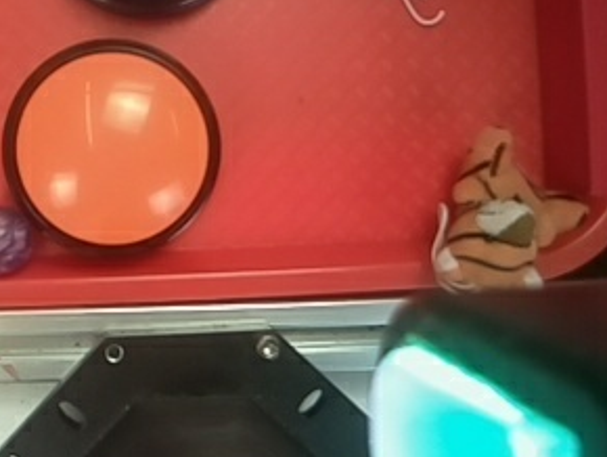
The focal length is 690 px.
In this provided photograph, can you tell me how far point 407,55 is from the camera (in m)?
0.300

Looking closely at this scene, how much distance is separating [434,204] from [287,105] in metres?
0.074

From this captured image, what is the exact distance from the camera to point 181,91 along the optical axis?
9.75 inches

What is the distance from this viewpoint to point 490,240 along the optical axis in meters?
0.277

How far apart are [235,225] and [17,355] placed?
0.338ft

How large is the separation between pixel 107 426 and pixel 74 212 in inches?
3.26

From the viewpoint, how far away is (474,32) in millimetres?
306

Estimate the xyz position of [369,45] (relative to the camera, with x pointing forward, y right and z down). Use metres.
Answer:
(0.295, 0.029, -0.076)

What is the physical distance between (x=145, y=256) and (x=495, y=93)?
0.532 ft

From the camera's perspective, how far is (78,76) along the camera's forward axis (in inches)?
9.28

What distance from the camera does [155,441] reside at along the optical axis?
9.10 inches

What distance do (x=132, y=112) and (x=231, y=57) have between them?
59 millimetres

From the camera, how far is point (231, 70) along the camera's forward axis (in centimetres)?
28.2

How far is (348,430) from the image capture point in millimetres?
283

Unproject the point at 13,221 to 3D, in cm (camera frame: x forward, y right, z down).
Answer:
(24.9, -10.8, -0.1)

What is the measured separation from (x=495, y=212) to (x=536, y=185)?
0.047 metres

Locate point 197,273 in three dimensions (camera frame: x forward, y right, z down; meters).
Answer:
(0.269, -0.039, 0.018)

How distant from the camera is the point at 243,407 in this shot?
264 millimetres
